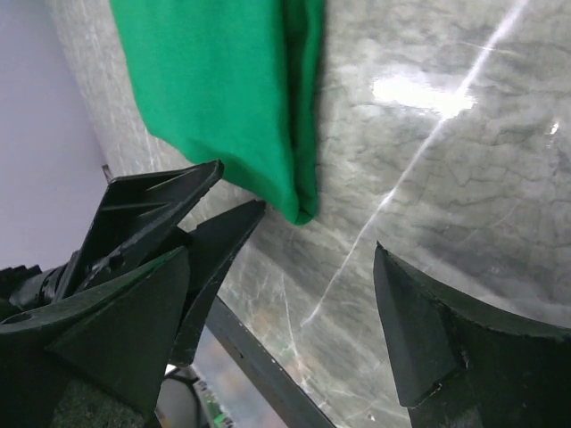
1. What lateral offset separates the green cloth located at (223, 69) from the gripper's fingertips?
0.031 m left
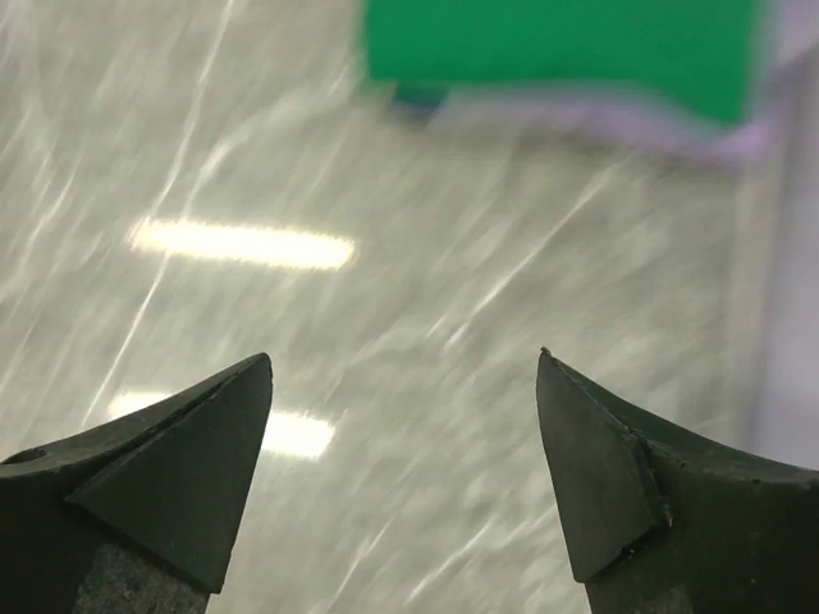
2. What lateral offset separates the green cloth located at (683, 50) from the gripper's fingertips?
0.150 m right
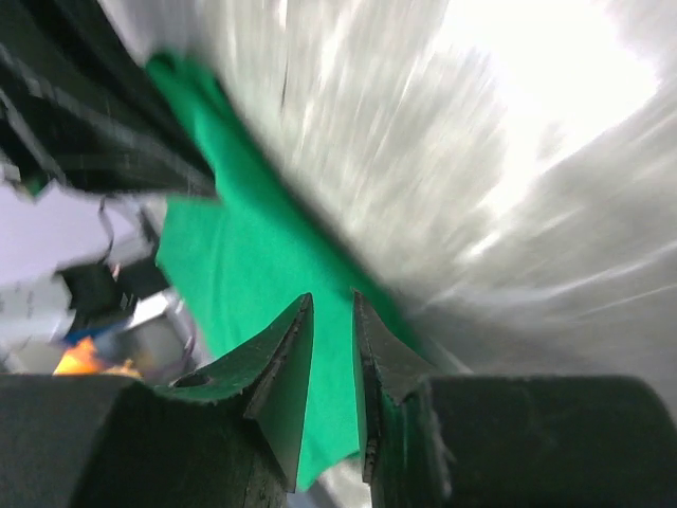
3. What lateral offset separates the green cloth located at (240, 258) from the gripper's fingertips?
0.054 m left
